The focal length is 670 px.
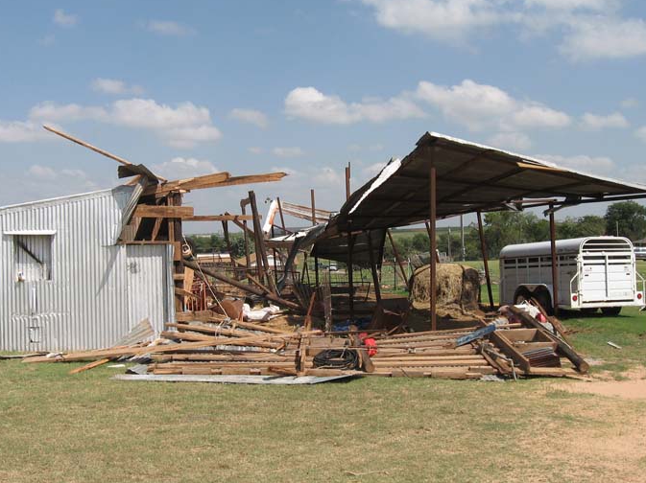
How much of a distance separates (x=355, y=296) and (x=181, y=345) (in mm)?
13185

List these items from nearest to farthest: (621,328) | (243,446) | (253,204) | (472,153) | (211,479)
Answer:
(211,479), (243,446), (472,153), (621,328), (253,204)

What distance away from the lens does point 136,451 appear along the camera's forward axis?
703cm

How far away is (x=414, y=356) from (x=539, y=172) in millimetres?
4869

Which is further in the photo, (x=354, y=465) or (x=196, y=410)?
(x=196, y=410)

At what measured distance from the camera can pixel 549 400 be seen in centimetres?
907

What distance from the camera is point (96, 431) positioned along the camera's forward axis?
7922 mm

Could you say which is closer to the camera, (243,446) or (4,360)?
(243,446)

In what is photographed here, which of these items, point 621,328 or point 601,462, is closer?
point 601,462

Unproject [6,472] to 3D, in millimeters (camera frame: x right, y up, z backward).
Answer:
(-3071, -2248, -6339)

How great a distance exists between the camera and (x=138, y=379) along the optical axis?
37.4 ft

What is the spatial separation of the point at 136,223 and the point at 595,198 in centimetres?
1139

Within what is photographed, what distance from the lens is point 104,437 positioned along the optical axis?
7.65m

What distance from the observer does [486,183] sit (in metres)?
16.1

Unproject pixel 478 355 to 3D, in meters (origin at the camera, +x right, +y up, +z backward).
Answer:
(2.64, -1.93, -11.40)

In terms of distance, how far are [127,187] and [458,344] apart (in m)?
8.59

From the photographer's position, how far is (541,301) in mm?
18539

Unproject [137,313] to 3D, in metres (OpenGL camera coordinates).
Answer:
(-4.34, -1.70, -15.47)

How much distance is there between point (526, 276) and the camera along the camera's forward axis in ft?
63.8

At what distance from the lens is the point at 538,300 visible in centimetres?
1861

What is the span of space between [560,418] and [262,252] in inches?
581

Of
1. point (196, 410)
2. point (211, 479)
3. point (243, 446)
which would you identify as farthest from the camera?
point (196, 410)

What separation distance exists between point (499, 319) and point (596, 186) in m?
4.60
